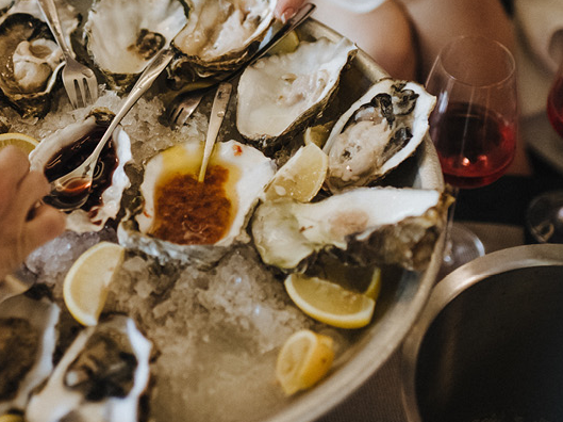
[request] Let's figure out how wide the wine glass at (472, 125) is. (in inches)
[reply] 2.7 inches
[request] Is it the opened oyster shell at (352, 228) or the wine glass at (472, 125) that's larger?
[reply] The wine glass
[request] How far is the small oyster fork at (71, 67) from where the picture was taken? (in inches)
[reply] 29.3 inches
